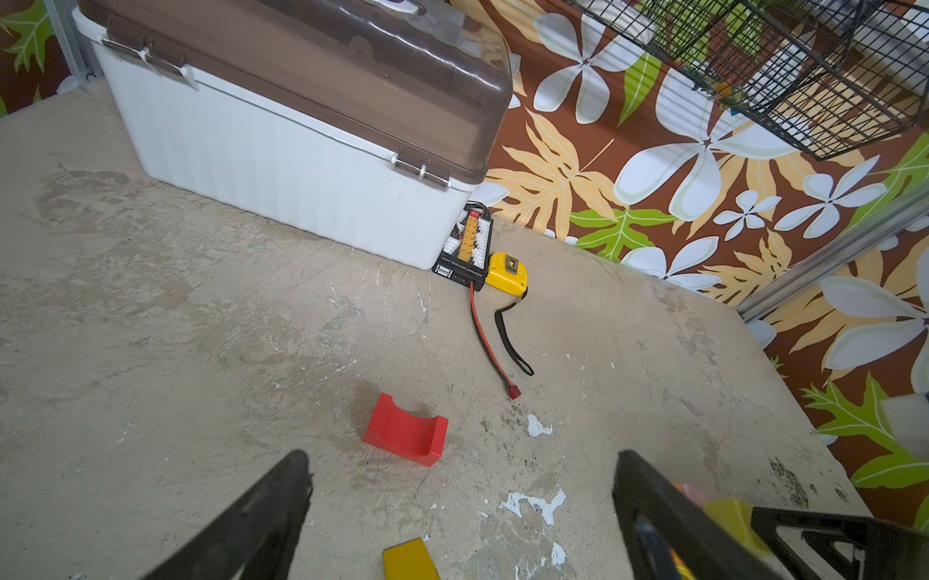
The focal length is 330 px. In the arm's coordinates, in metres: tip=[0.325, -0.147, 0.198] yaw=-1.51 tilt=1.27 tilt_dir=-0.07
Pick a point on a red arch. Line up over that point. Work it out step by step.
Red arch: pixel (406, 429)
Where the gripper would land: (348, 564)
Error right in the picture: about 0.026 m
Error up in the picture: about 0.082 m
Picture right, in the arm's axes = (cos(yaw), sin(yaw)) = (cos(-1.51), sin(-1.51)) = (0.061, -0.998)
Picture up, in the arm's axes = (-sin(yaw), cos(yaw)) = (0.998, 0.061)
Move = error right * picture right + error up * picture up = 0.026 * (0.061, -0.998) + 0.082 * (0.998, 0.061) = (0.083, -0.021) m
Target = tip + move = (0.325, -0.147) + (0.083, -0.021) = (0.408, -0.168) m
Length of the move = sqrt(0.083^2 + (-0.021)^2) = 0.086 m
Lined up before the move (within 0.02 m)? 0.086 >= 0.02, so no
